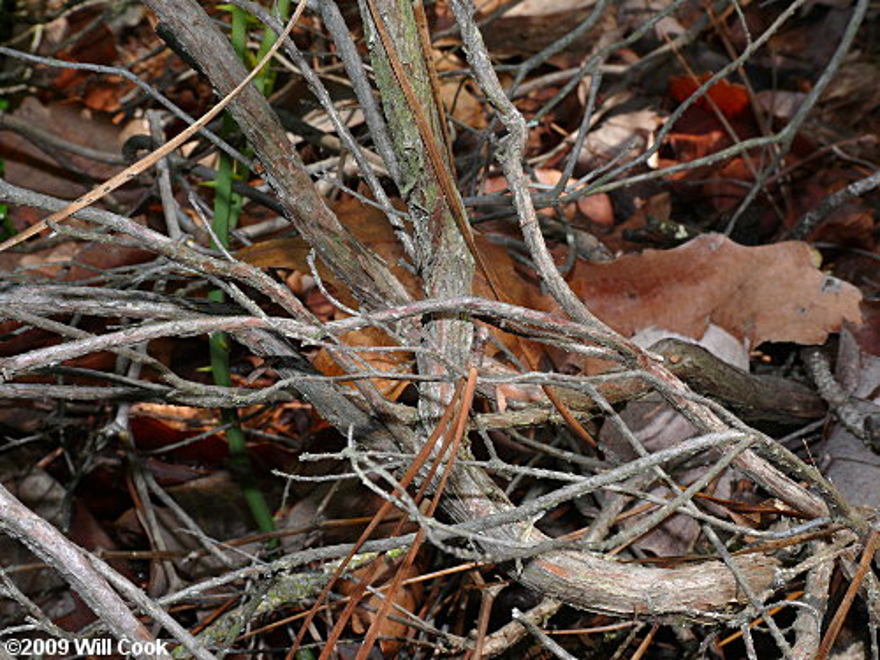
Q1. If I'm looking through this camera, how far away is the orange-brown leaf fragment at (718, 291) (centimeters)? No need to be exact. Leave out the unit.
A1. 39

